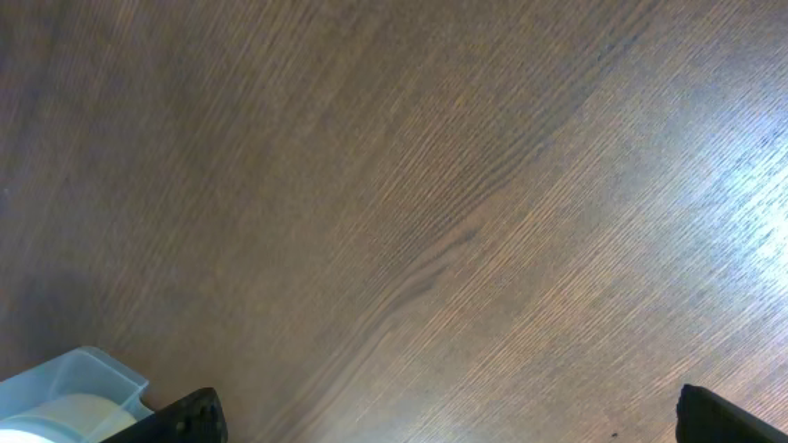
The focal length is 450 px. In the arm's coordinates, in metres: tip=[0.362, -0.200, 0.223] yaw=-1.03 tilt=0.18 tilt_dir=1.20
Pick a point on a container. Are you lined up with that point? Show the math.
Container: at (70, 382)
Going straight down, the gripper lands at: (478, 205)
Gap right in the image ≈ -0.344 m
Gap up in the image ≈ -0.162 m
Image right, in the arm's axes = (cos(yaw), sin(yaw)) = (cos(-1.03), sin(-1.03)) = (0.515, -0.857)
Image up, in the arm's axes = (-sin(yaw), cos(yaw)) = (0.857, 0.515)
Move = gap right × image right + gap up × image up = -0.344 × (0.515, -0.857) + (-0.162) × (0.857, 0.515) = (-0.316, 0.211) m
Goal = tip + move = (0.362, -0.200) + (-0.316, 0.211) = (0.046, 0.011) m
Distance to move = √((-0.316)² + 0.211²) = 0.380 m
Lined up (within 0.02 m)? 0.380 ≥ 0.02, so no
